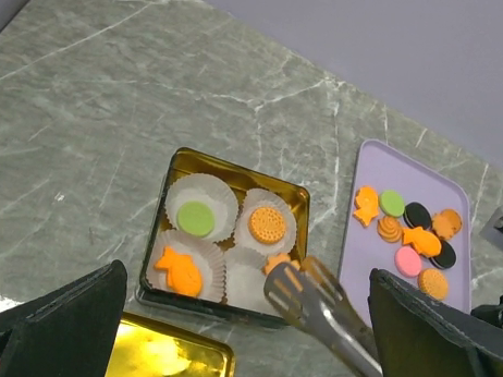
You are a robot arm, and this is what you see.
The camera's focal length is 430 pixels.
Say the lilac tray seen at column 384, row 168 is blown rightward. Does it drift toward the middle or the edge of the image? the edge
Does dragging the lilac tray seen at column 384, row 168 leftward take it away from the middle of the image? no
